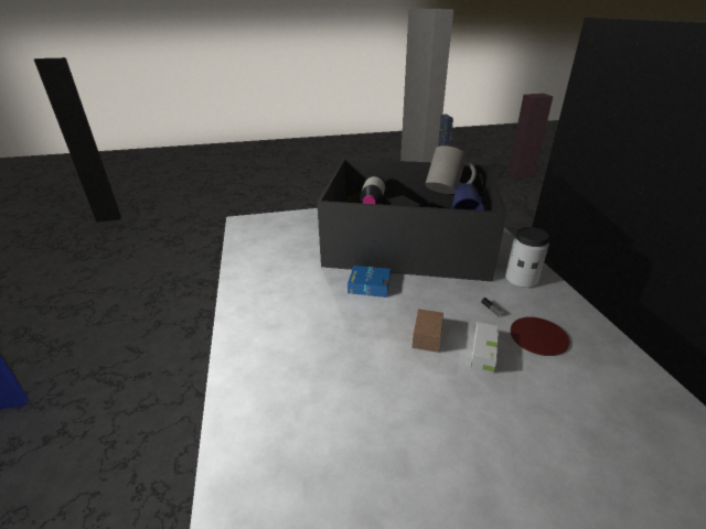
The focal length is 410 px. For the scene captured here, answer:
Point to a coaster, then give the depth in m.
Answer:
(539, 336), 0.775 m

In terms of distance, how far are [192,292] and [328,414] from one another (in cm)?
202.9

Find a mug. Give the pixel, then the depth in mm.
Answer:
(448, 170), 1034 mm

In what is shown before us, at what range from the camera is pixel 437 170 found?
104.2cm

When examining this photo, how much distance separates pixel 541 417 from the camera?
0.631 meters

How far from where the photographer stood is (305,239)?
110.9 cm

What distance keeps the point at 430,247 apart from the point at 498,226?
14.7 centimetres

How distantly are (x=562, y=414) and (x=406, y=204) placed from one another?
57.0cm

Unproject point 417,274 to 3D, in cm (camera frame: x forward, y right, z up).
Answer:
(95.9, 15.0, -2.4)

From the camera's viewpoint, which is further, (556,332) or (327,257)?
(327,257)

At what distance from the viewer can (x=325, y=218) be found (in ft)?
3.020

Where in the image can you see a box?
(484, 347)

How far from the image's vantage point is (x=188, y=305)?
234.2 centimetres

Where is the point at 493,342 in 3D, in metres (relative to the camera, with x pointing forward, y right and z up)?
(0.723, 0.247, -0.136)

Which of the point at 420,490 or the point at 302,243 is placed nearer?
the point at 420,490

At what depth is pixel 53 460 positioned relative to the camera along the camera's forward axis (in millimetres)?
1557

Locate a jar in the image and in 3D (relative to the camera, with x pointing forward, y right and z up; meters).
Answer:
(527, 257), at (0.868, 0.368, 0.015)

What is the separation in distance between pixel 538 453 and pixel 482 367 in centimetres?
16.0

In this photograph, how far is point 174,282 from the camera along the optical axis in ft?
8.324

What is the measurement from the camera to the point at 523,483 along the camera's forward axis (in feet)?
1.788

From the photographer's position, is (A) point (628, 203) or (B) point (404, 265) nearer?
(B) point (404, 265)
